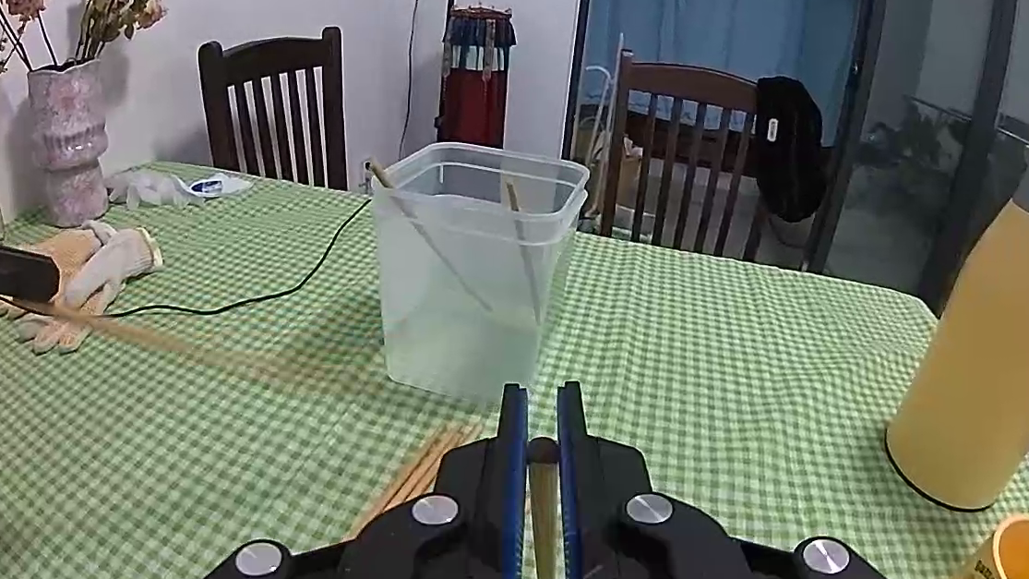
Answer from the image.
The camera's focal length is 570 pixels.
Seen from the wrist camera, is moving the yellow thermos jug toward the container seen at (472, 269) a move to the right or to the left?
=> left
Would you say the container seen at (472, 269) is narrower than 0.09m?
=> no
